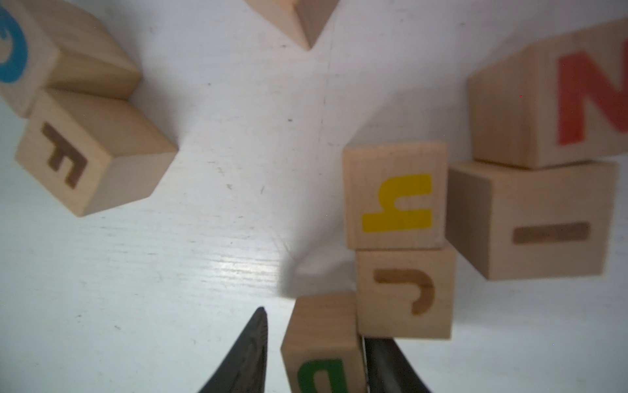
- The light-wood letter block @ <321, 347> is where the wooden block @ <548, 100> has to end up. Which way does it move, left or right?
- Left
- Assuming the wooden block @ <548, 100> stays put, should the light-wood letter block @ <321, 347> be carried down or up in the picture to reach it?
- Up
